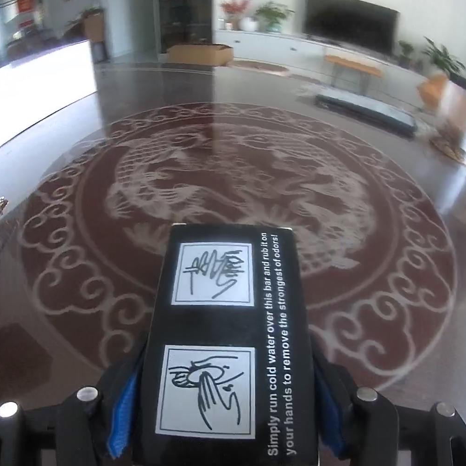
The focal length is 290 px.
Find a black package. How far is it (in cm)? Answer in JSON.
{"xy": [228, 384], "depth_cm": 8.3}
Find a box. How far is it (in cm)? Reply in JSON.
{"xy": [205, 54], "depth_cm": 223.4}
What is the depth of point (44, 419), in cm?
6.3
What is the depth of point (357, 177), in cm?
22.2
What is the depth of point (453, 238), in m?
0.179
